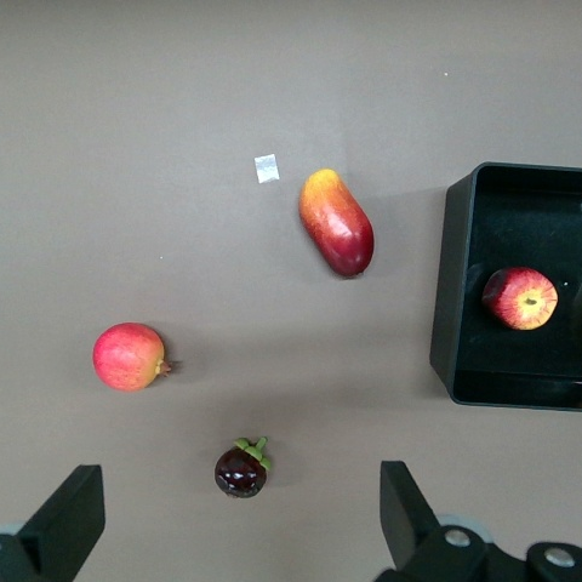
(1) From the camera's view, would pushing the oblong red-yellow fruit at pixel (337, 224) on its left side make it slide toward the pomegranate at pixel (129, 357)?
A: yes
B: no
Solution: B
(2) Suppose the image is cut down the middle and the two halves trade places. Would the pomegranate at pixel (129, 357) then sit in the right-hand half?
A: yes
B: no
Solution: A
